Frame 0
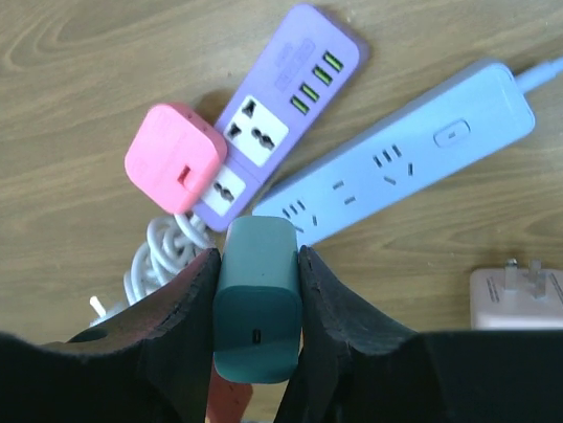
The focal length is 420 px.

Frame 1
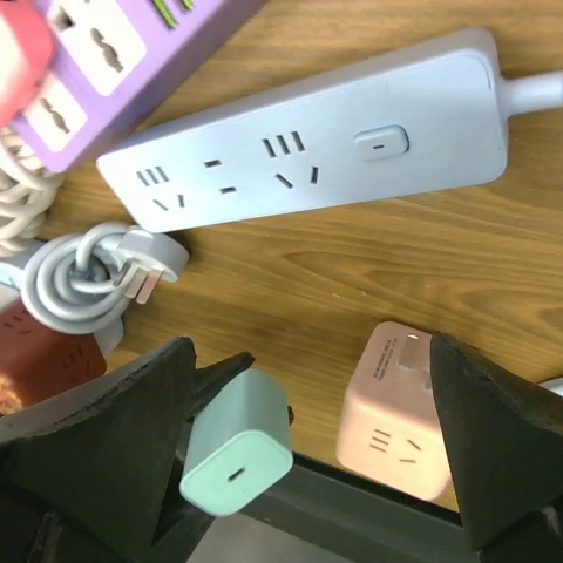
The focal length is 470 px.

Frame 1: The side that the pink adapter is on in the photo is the right.
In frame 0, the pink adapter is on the left.
